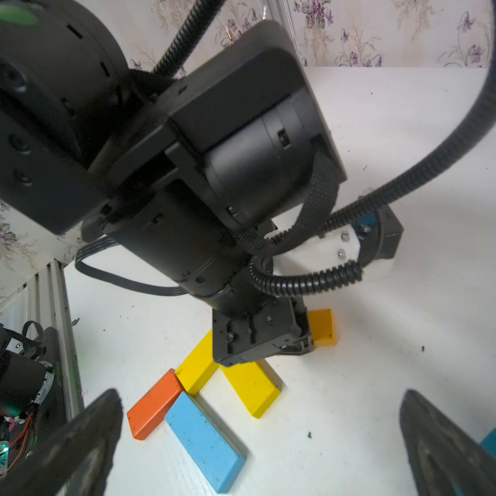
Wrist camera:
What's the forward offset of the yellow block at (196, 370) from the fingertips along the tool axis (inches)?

Looks like 5.6 inches.

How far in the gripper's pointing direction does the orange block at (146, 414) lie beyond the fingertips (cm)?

Approx. 11.8 centimeters.

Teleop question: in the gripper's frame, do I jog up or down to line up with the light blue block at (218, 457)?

It's down in the gripper's frame.

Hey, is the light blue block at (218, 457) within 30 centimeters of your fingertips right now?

Yes

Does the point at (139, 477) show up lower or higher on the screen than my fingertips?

In the frame, the point at (139, 477) appears lower than the fingertips.

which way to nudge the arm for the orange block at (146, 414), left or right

Left.

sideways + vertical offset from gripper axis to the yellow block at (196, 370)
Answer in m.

To line the gripper up with the yellow block at (196, 370) in its own frame, it should move 0.062 meters to the left and 0.149 meters down.

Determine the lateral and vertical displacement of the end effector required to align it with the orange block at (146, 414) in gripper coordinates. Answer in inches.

You'd move 4.4 inches to the left and 7.1 inches down.

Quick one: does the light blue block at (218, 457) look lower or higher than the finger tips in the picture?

In the picture, the light blue block at (218, 457) appears lower than the finger tips.

